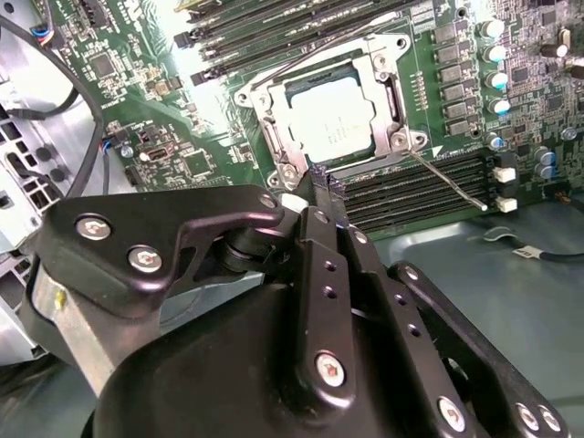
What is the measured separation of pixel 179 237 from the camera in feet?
0.266

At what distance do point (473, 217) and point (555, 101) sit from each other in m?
0.080

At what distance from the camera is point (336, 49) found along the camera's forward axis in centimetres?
19.7

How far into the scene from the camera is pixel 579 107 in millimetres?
199

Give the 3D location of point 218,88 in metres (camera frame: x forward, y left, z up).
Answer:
(0.215, 0.043, 0.077)

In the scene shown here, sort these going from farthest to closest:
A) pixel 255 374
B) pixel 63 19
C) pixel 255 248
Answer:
pixel 63 19 > pixel 255 248 > pixel 255 374

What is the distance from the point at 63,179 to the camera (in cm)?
26.8

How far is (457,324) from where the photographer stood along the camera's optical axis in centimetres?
10.0

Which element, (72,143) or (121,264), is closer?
(121,264)

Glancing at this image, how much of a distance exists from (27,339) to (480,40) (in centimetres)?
31.1

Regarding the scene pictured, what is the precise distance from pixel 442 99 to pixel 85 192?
0.842ft

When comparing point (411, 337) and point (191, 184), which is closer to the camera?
point (411, 337)

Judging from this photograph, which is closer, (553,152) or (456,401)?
(456,401)

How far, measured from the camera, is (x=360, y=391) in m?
0.070

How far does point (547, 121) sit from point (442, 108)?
0.061 metres

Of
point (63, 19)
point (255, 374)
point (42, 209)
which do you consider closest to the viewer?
point (255, 374)

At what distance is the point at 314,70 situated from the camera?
201 mm

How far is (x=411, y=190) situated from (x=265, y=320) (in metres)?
0.180

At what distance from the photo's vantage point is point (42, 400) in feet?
0.776

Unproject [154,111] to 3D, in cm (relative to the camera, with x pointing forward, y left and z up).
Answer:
(22.6, 8.5, 6.6)

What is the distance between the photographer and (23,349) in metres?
0.221

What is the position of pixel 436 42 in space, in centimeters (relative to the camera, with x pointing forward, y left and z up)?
(18.9, -7.7, 9.2)

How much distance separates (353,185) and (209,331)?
0.181 meters
